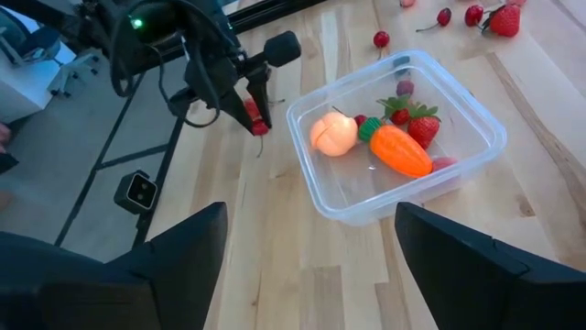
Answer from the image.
From where this photo was taken, how far away is the round peach-orange fruit?
Somewhere near 33.7 centimetres.
need width of the round peach-orange fruit
It's about 5.5 centimetres across.
How far away from the viewer does the orange carrot sit?
That's 29.9 centimetres.
